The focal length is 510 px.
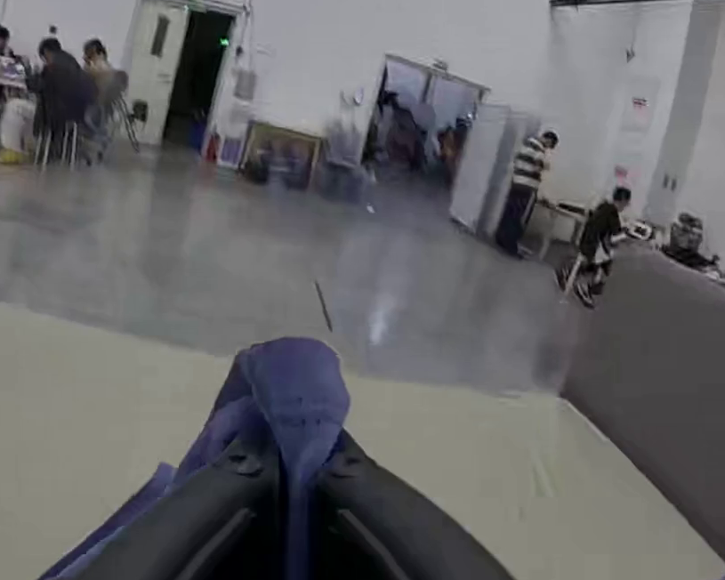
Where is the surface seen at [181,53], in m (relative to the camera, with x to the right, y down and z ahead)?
(-2.447, -3.197, 6.044)

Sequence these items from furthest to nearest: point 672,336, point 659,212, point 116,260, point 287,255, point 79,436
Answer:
point 659,212, point 287,255, point 116,260, point 672,336, point 79,436

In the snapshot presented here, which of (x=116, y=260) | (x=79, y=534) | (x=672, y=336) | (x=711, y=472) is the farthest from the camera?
(x=116, y=260)

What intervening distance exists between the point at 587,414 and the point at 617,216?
416.6 cm

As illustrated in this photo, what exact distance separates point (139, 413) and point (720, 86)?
348.87 inches

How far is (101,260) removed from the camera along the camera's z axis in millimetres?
2593

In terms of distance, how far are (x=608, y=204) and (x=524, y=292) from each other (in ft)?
4.372

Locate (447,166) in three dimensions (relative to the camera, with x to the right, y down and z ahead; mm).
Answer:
(1442, -2006, 8147)

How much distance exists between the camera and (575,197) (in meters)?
8.224

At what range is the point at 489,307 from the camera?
159.45 inches

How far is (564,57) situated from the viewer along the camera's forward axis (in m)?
7.281

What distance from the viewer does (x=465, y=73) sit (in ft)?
23.067

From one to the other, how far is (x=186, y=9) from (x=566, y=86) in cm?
604.2

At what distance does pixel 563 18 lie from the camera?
7.015 metres

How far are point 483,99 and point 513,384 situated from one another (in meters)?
5.803

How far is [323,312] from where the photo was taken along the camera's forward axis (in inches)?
115.54

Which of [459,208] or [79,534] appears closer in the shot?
[79,534]

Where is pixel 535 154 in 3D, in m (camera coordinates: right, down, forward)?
(2.231, -1.651, 6.041)

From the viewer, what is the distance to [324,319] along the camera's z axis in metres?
2.847

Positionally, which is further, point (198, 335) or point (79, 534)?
point (198, 335)

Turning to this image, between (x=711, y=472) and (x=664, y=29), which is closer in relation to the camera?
(x=711, y=472)

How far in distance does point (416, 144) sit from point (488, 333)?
5.128 m

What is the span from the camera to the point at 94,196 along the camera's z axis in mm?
3677
